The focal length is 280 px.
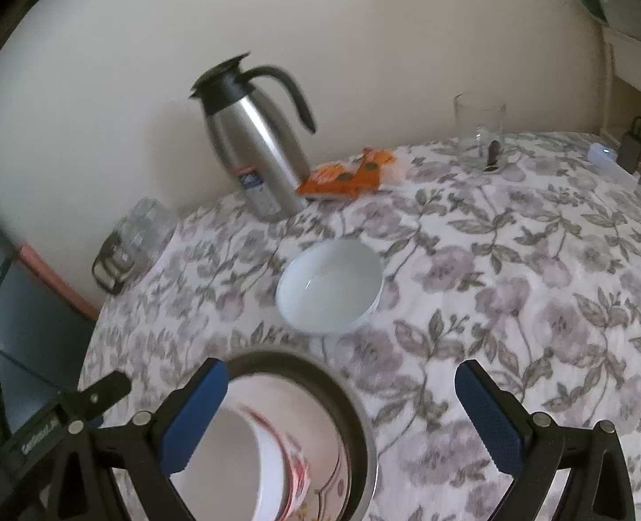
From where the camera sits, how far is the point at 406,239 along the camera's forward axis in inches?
13.32

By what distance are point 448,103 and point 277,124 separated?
0.332 meters

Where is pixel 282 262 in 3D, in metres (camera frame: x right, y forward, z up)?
(-0.055, 0.397, -0.003)

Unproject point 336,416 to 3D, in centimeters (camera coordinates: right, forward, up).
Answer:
(1.2, 20.8, -13.4)

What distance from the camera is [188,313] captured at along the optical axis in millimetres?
409

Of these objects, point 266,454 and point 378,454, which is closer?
point 266,454

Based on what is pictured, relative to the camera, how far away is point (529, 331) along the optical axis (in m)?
0.208

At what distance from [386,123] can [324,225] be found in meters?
0.262

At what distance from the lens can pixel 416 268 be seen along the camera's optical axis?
307 millimetres

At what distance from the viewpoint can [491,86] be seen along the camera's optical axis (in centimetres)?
37.9

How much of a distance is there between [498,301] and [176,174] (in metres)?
0.700

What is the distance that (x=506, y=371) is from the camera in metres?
0.198

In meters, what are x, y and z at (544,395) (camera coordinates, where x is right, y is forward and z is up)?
(0.205, 0.165, -0.121)

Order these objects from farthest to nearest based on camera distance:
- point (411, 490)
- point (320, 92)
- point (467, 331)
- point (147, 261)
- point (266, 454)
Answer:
point (147, 261) > point (320, 92) > point (467, 331) > point (411, 490) > point (266, 454)

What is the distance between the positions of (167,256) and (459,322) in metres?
0.583

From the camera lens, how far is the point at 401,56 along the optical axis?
14.94 inches

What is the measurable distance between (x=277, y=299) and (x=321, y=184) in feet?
0.703

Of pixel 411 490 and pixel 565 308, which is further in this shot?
pixel 565 308

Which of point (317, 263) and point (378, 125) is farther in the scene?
point (378, 125)

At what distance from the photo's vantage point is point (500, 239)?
283mm

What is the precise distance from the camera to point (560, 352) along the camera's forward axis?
0.180 m

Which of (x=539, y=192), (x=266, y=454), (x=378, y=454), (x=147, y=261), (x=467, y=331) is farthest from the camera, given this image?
(x=147, y=261)

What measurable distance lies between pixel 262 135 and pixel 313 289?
0.237 m
